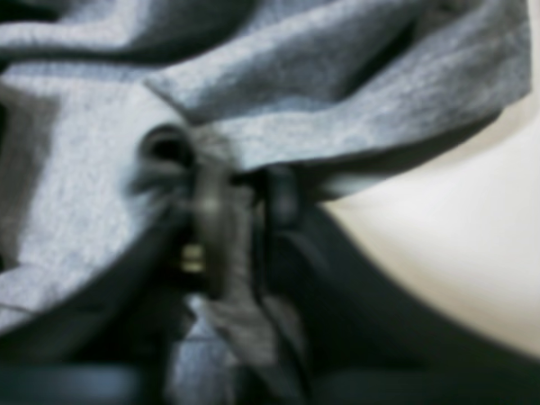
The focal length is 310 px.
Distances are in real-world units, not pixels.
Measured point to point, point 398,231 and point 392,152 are 2.9 centimeters apart.
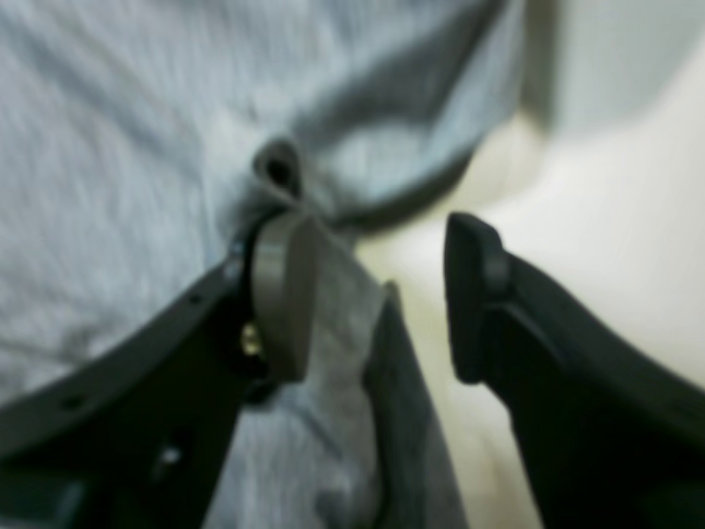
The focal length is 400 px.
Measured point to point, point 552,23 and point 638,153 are 5.9 centimeters apart.
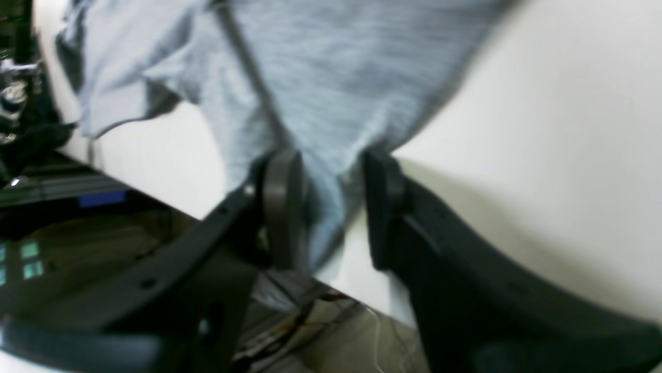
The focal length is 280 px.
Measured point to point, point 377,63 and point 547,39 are 5.0 centimeters apart.
